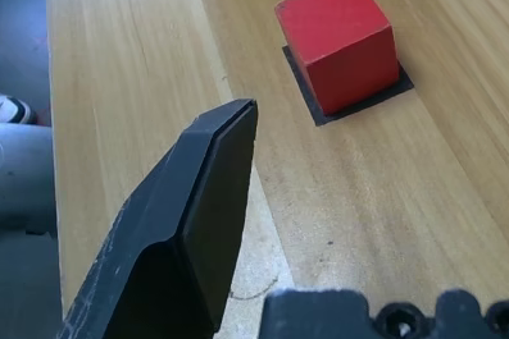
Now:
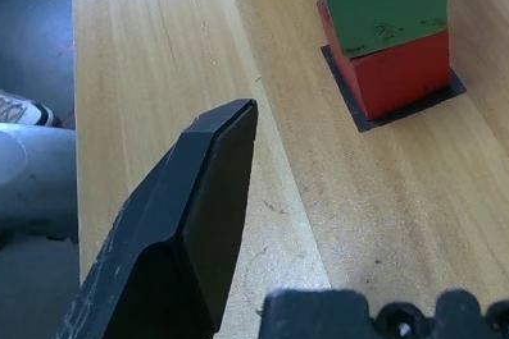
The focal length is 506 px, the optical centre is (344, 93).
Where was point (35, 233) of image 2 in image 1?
[14, 227]
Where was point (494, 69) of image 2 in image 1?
[440, 67]
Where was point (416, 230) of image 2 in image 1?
[365, 214]
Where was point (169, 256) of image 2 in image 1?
on the gripper
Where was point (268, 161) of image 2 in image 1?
hidden
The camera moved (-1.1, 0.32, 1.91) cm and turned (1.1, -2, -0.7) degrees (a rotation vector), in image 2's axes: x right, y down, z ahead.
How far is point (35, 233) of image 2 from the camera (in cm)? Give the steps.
Match in image 1: (14, 227)
Lens distortion: small
With the camera's turn undone = (14, 227) rotated by (-1.1, 2, 0.7) degrees = (35, 231)
Shift in y = 231 − 233 = -2 px, too small to triangulate
Estimated depth ≈ 42.3 cm
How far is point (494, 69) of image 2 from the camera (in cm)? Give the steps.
Match in image 1: (440, 67)
Lens distortion: small
With the camera's turn undone = (440, 67) rotated by (-1.1, 2, 0.7) degrees = (459, 78)
Shift in x = 459 − 494 = -35 px
Pixels from centre = 459 − 344 = 115 px
Depth = (focal length × move right − pixels from centre × move ahead) ÷ shift = (506 × (-1.1) − 115 × 1.91) ÷ (-35) = (-556.6 − 219.65) ÷ (-35) = -776.25 ÷ (-35) = 22.2 cm
